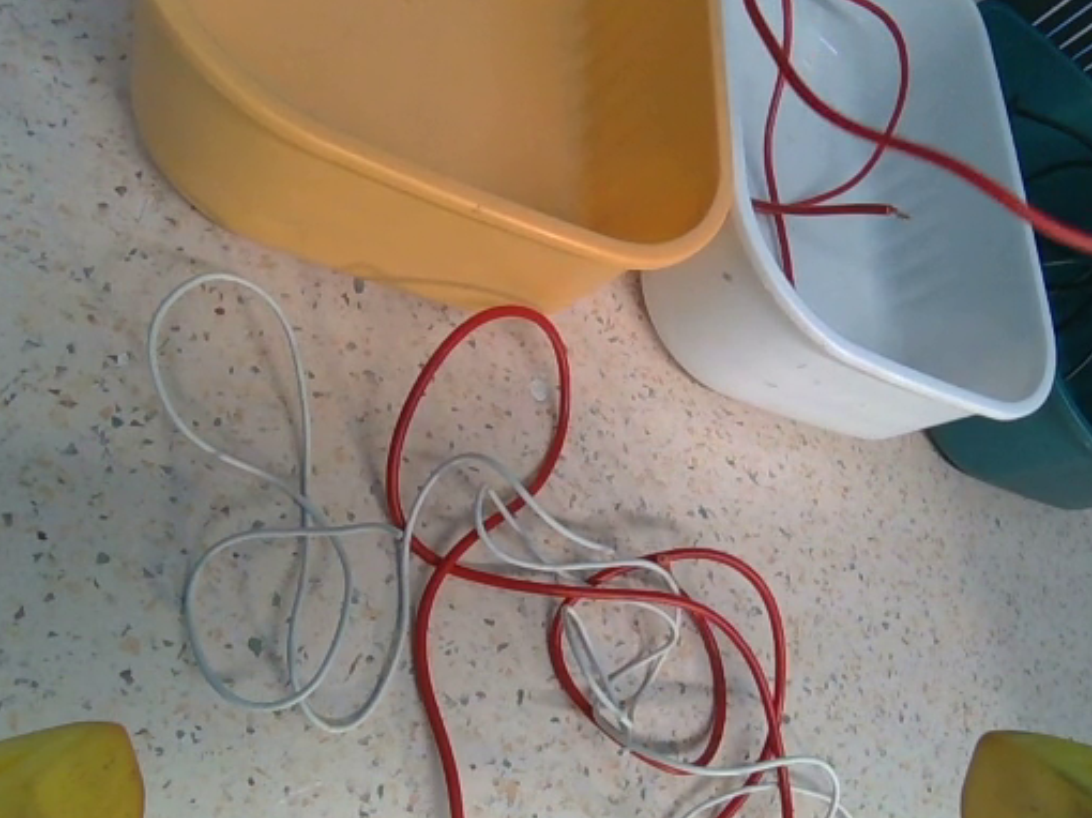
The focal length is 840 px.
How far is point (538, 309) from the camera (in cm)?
25.0
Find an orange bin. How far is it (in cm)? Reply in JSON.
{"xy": [474, 131], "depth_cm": 27.6}
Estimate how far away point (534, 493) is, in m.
0.248
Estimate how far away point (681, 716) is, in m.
0.256
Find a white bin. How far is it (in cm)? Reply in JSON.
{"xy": [911, 328], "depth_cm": 36.0}
